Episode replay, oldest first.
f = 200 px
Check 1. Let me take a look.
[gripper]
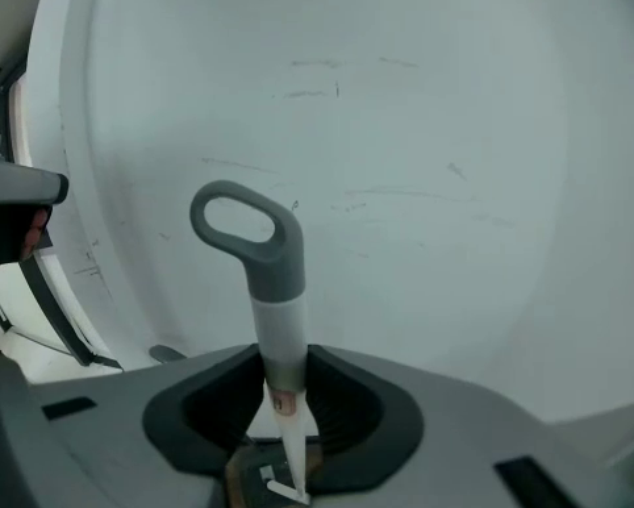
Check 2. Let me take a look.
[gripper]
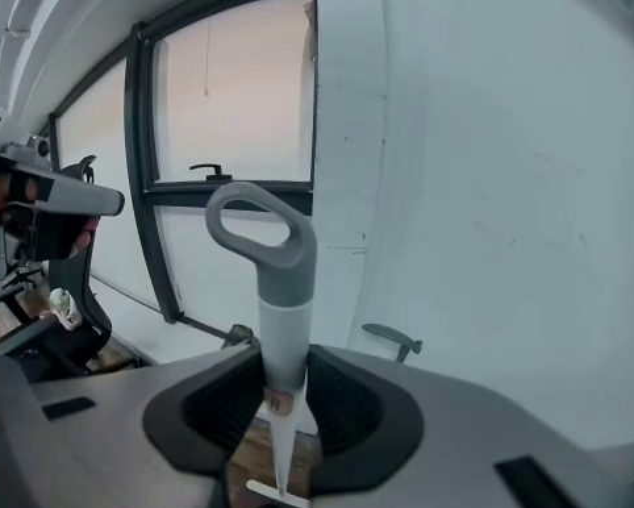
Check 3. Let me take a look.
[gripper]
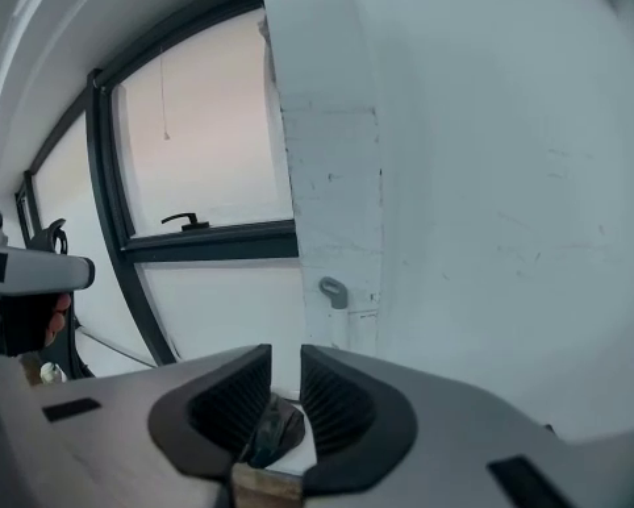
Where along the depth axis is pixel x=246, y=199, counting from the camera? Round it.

60 cm

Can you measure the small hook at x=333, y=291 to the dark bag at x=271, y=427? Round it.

84 cm

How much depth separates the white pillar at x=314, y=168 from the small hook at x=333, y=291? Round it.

5 cm

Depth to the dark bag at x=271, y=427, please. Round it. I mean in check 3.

69 cm

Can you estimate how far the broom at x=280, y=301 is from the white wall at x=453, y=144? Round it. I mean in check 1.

31 cm

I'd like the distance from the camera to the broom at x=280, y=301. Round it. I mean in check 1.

8 cm

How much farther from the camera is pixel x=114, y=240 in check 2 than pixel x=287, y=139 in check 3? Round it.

78 cm

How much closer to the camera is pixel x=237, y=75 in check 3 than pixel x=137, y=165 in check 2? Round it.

20 cm

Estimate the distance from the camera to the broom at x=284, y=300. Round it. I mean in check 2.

8 cm

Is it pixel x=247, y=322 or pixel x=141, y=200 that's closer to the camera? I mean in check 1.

Pixel x=141, y=200

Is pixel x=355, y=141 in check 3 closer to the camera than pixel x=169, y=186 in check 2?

Yes

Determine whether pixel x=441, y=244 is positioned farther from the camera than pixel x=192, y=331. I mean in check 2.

No

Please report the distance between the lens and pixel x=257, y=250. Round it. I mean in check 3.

59 cm

